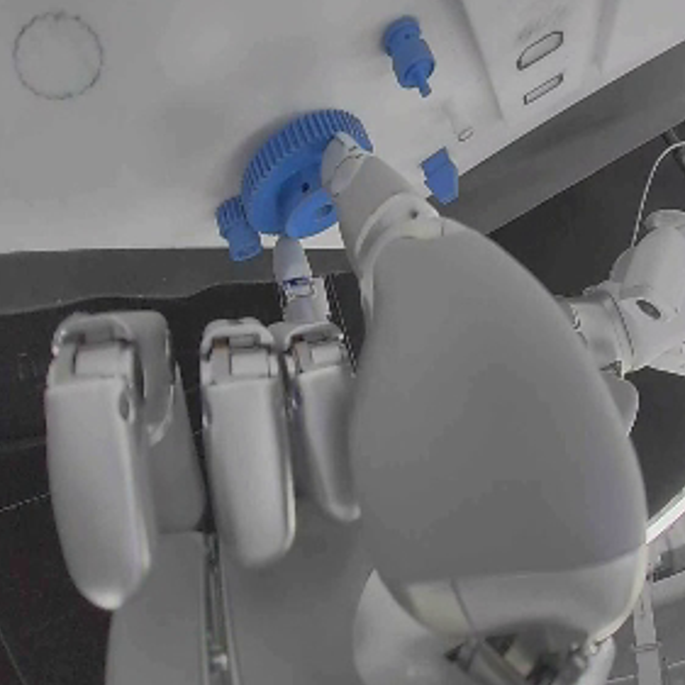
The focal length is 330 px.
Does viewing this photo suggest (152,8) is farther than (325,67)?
No

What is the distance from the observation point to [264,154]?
0.117 meters

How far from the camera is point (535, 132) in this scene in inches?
8.29

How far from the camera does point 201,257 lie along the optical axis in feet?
0.647

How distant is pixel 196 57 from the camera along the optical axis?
2.87 inches

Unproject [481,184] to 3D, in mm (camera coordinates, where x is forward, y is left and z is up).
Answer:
(290, -137, 126)

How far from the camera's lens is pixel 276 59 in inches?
3.37

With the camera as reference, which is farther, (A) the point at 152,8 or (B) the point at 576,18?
(B) the point at 576,18

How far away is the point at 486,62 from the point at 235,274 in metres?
0.215

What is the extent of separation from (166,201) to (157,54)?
68 millimetres

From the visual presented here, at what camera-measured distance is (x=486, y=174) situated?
0.867 ft

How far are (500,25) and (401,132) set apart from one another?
0.239 ft

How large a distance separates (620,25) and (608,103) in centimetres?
15.3

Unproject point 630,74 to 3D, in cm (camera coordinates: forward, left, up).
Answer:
(15.0, -21.7, 16.0)

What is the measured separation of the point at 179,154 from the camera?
0.349ft

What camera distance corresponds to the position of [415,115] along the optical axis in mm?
141

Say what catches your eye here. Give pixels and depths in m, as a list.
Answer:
- gear (291, 181): 0.128 m
